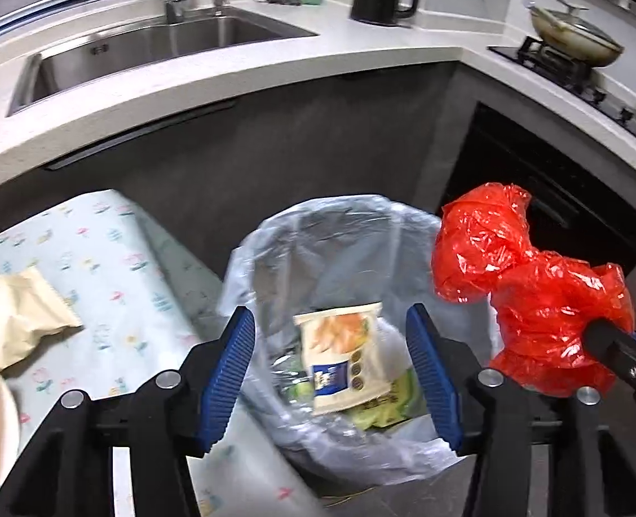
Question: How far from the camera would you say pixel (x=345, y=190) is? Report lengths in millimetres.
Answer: 815

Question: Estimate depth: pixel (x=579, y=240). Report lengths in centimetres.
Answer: 70.2

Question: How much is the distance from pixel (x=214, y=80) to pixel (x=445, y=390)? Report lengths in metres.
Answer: 0.451

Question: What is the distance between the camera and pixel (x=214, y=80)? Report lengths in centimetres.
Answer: 40.1

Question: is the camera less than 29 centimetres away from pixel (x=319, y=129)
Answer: nope

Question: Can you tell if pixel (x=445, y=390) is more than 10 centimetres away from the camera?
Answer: nope

